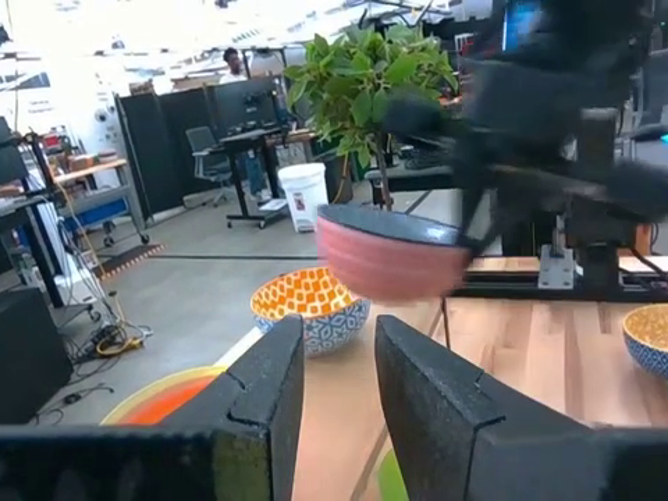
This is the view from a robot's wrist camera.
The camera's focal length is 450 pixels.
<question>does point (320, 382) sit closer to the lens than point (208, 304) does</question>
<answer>Yes.</answer>
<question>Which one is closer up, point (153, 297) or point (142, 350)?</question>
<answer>Point (142, 350).</answer>
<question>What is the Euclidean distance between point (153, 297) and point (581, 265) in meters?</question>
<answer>3.21 metres.</answer>
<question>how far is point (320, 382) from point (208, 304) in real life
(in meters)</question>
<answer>2.86 metres.</answer>
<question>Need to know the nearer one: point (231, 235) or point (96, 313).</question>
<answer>Point (96, 313).</answer>
